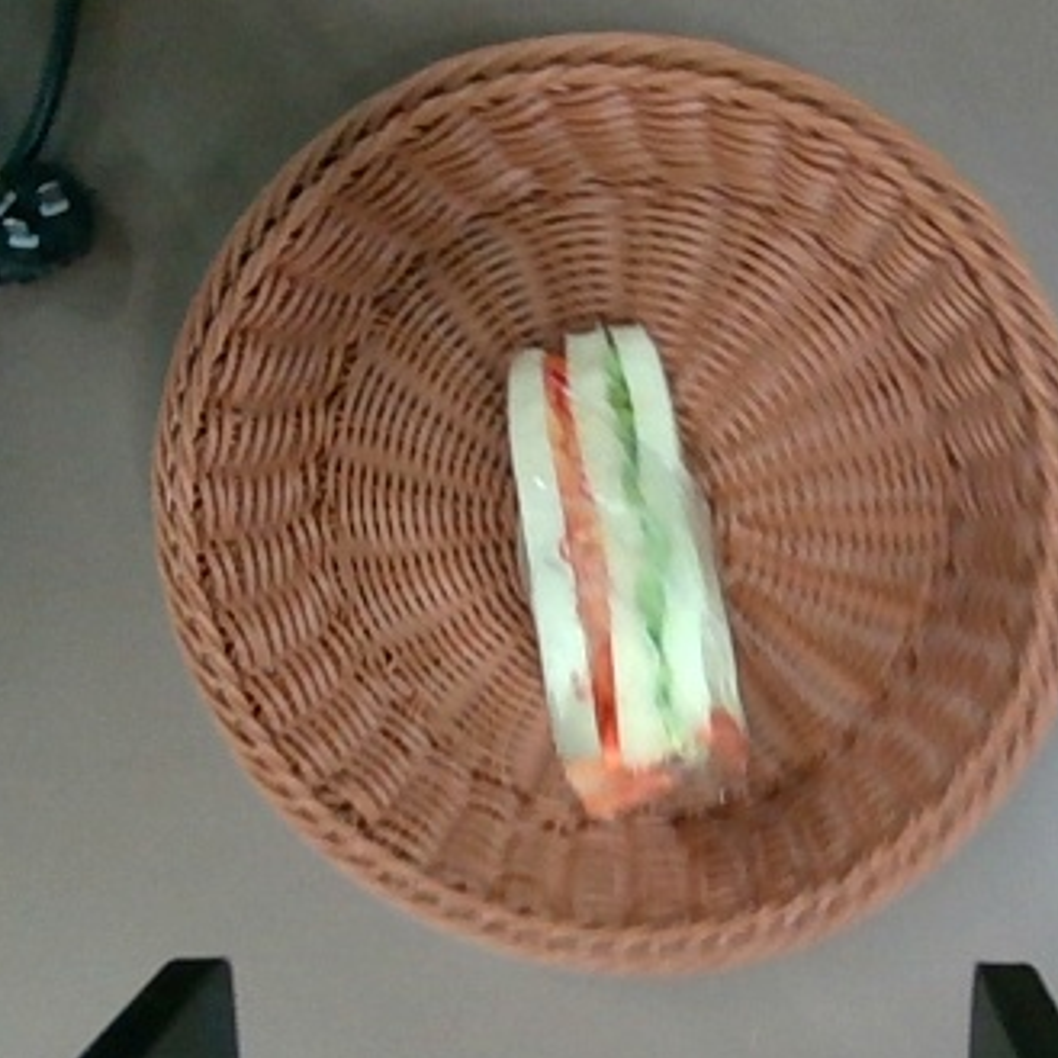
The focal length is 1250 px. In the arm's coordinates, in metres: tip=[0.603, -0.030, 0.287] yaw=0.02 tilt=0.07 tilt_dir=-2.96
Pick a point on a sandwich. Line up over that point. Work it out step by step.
Sandwich: at (622, 574)
Going straight down, the gripper lands at: (704, 662)
Offset right in the picture ≈ -0.024 m
Offset up in the picture ≈ 0.020 m
Picture right, in the arm's axes = (cos(yaw), sin(yaw)) = (cos(0.02), sin(0.02)) = (1.000, 0.020)
Picture up, in the arm's axes = (-sin(yaw), cos(yaw)) = (-0.020, 1.000)
Move = offset right × picture right + offset up × picture up = -0.024 × (1.000, 0.020) + 0.020 × (-0.020, 1.000) = (-0.024, 0.020) m
New position = tip + move = (0.603, -0.030) + (-0.024, 0.020) = (0.579, -0.010) m
Length of the move = √((-0.024)² + 0.020²) = 0.031 m
Lined up before moving (within 0.02 m)? 0.031 ≥ 0.02, so no
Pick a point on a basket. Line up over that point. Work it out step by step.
Basket: at (313, 435)
Going straight down, the gripper lands at: (704, 662)
Offset right in the picture ≈ -0.140 m
Offset up in the picture ≈ 0.054 m
Picture right, in the arm's axes = (cos(yaw), sin(yaw)) = (cos(0.02), sin(0.02)) = (1.000, 0.020)
Picture up, in the arm's axes = (-sin(yaw), cos(yaw)) = (-0.020, 1.000)
Move = offset right × picture right + offset up × picture up = -0.140 × (1.000, 0.020) + 0.054 × (-0.020, 1.000) = (-0.141, 0.051) m
New position = tip + move = (0.603, -0.030) + (-0.141, 0.051) = (0.462, 0.021) m
Length of the move = √((-0.141)² + 0.051²) = 0.150 m
Lined up before moving (within 0.02 m)? 0.150 ≥ 0.02, so no
